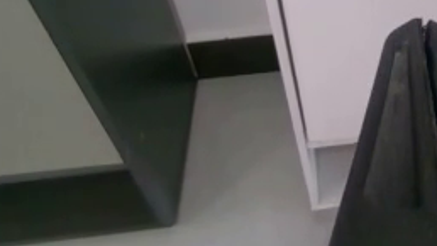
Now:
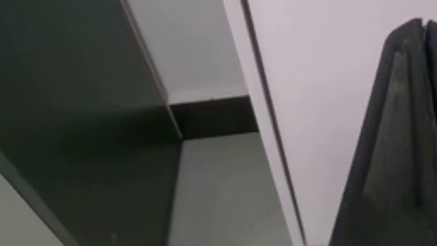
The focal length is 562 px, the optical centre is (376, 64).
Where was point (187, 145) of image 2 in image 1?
[201, 83]
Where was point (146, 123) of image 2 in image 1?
[165, 59]
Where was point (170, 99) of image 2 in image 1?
[187, 38]
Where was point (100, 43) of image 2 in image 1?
out of view
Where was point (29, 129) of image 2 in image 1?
[80, 26]
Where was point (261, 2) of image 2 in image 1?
out of view
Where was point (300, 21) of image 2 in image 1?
out of view
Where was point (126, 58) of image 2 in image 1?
out of view
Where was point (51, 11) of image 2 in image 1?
out of view
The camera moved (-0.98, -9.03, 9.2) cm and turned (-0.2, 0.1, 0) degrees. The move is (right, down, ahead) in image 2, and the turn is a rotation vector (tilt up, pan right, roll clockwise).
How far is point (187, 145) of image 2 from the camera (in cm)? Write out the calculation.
Same point in image 1: (201, 83)
Lens distortion: small
Without the rotation = (201, 83) rotated by (0.2, -0.1, 0) degrees = (200, 81)
Disparity in y = 81 − 145 = -64 px
Pixels from centre = 81 − 64 = 17 px
Depth = (focal length × move down − pixels from centre × move ahead) / disparity = (562 × (-9.03) − 17 × 9.2) / (-64) = (-5074.86 − 156.4) / (-64) = -5231.26 / (-64) = 81.7 cm
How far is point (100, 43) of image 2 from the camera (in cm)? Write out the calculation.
Same point in image 1: out of view, so can't triangulate
Depth ≈ 59.1 cm
